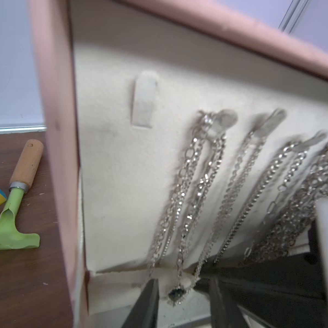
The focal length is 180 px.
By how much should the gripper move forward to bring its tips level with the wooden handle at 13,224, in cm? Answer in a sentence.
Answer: Along the gripper's pointing direction, the wooden handle at 13,224 lies ahead of the fingertips by 10.8 cm.
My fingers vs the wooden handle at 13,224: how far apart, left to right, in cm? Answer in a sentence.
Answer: Relative to the jaws, the side-to-side position of the wooden handle at 13,224 is 20.1 cm left.
